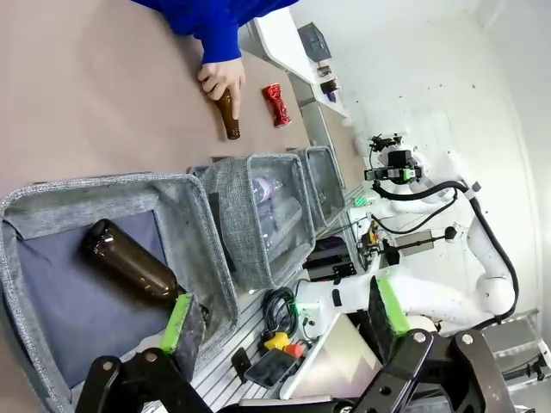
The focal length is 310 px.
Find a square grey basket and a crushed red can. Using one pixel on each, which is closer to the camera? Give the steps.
Square grey basket: pixel (226, 181), depth ≈ 46.8 cm
Crushed red can: pixel (270, 92), depth ≈ 85.6 cm
Comparison: 46.8 < 85.6
Answer: square grey basket
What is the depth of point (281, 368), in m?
0.670
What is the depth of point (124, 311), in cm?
33.1
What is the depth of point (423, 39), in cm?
284.5
